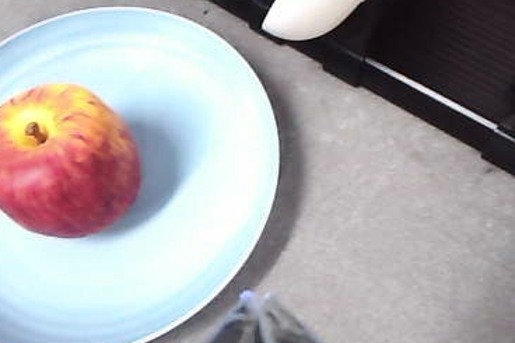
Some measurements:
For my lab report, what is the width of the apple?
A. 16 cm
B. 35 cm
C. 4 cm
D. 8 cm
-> D
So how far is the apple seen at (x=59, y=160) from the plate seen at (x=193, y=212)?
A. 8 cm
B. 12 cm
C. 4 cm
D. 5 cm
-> A
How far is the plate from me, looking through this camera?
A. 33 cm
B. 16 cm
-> A
